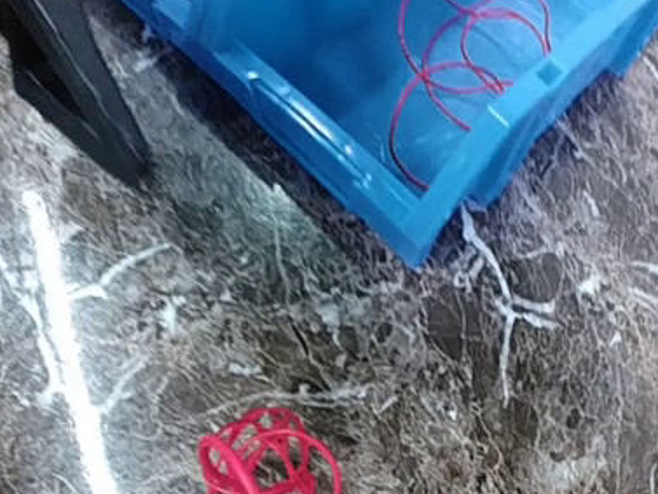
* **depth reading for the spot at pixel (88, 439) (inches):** 10.6
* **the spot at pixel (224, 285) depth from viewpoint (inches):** 11.7
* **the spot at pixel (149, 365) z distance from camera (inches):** 11.1
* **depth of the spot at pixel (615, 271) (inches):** 11.6
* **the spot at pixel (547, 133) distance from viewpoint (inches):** 12.8
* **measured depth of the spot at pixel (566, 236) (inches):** 11.9
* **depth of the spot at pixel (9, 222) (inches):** 12.3
